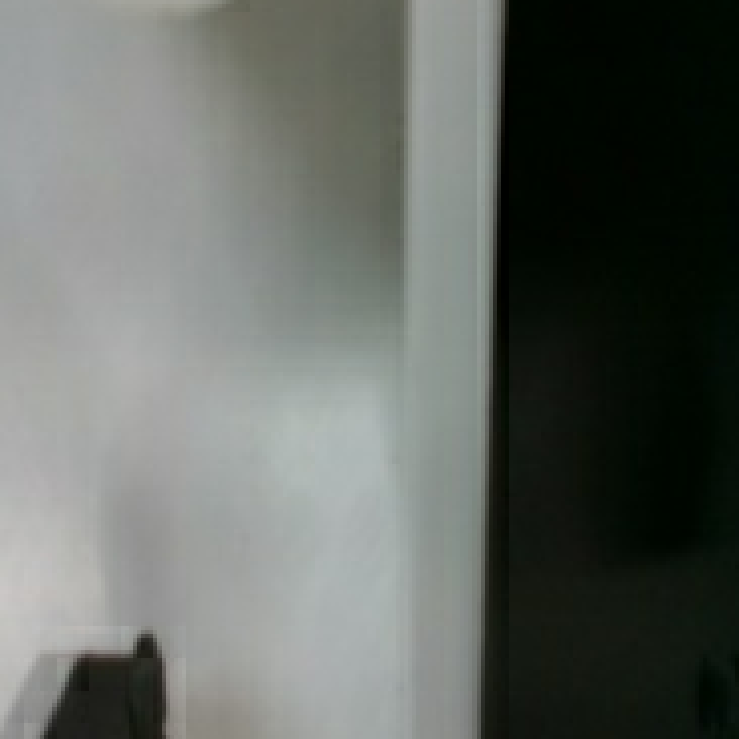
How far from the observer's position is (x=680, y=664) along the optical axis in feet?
0.350

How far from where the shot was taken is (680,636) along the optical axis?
0.346 feet

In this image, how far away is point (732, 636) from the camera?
0.106 meters

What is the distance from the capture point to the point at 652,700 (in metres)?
0.108

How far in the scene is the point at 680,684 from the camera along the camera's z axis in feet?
0.353
